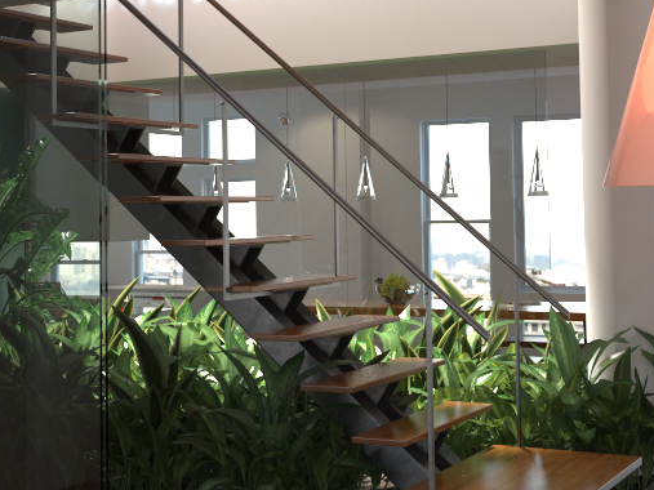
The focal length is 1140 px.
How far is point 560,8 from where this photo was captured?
221 inches

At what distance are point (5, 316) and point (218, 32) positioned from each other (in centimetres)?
282

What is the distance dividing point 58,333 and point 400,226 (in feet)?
8.20

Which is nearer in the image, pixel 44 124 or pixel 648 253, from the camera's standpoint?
pixel 44 124

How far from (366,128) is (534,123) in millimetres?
993

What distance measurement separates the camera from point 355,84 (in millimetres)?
6392

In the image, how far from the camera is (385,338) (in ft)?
17.9

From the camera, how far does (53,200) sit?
166 inches

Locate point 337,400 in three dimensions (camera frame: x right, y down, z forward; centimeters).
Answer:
(4, 56, 423)

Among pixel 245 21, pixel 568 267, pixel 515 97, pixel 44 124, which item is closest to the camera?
pixel 44 124

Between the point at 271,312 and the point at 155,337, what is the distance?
95 cm

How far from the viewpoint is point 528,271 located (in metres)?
5.91

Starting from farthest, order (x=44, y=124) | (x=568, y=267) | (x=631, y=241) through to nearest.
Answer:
(x=568, y=267) → (x=631, y=241) → (x=44, y=124)

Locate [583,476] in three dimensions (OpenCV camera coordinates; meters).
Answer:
(0.87, 0.78, 3.91)

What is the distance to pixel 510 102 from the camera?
5927 millimetres

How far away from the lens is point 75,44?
4.15 meters

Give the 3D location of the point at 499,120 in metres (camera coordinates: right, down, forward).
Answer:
(0.91, -0.65, 5.96)

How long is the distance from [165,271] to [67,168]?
9.68 ft

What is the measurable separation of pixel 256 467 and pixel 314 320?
69 centimetres

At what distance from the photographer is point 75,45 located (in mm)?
4154

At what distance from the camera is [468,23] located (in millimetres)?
5869

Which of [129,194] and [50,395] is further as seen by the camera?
[129,194]

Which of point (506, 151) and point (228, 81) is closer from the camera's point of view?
point (506, 151)
